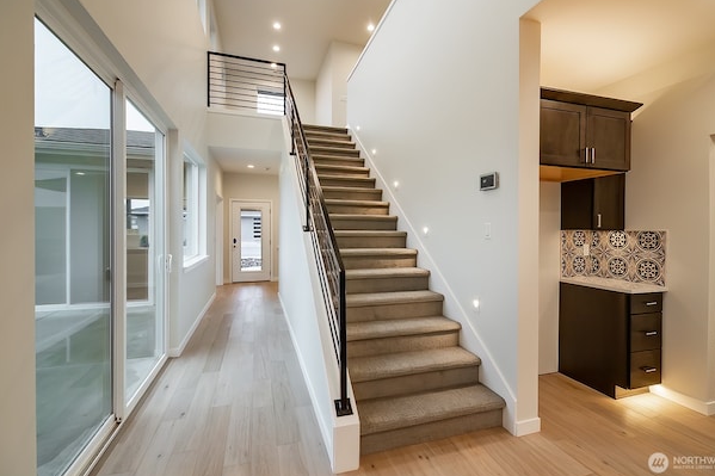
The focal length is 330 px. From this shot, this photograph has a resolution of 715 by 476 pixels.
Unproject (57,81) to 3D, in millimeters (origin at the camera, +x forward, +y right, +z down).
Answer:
(1637, -1480, -775)

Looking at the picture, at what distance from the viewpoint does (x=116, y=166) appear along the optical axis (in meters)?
2.20

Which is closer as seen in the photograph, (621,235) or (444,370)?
(444,370)

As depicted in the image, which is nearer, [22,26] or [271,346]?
[22,26]

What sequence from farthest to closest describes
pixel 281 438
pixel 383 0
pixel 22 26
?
pixel 383 0 > pixel 281 438 > pixel 22 26

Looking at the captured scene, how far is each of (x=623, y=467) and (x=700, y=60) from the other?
3040mm

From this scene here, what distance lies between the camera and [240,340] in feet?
13.2

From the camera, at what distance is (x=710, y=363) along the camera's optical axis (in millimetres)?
2466

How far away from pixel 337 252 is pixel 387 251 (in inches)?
58.5

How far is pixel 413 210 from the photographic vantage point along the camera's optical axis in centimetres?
364

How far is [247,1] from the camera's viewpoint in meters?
6.02

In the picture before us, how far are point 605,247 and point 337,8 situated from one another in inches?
241

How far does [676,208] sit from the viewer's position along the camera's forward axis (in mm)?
2629

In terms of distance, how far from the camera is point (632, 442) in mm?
2121

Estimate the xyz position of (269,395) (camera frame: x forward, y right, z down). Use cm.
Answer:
(272, -72, 129)

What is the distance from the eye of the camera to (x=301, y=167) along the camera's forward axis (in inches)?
147

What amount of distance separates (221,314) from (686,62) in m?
6.13

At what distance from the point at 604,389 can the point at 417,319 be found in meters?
1.70

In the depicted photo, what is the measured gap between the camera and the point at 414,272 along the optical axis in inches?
126

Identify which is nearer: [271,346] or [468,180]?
[468,180]

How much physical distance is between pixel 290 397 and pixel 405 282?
1.43 meters

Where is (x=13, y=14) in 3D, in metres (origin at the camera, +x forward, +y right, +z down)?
(1.14, -1.19, -0.77)

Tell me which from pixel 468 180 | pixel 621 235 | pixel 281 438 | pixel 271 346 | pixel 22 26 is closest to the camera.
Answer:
pixel 22 26
